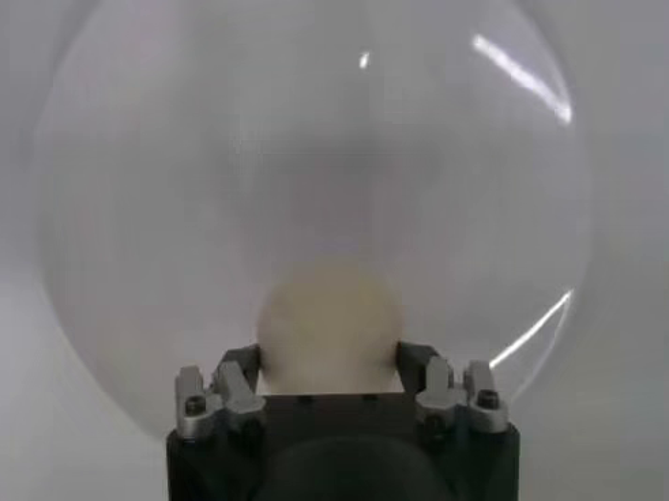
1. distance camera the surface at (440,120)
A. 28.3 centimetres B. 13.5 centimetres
A
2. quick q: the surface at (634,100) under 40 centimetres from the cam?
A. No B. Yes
B
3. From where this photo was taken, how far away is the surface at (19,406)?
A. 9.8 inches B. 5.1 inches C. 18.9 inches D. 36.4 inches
A
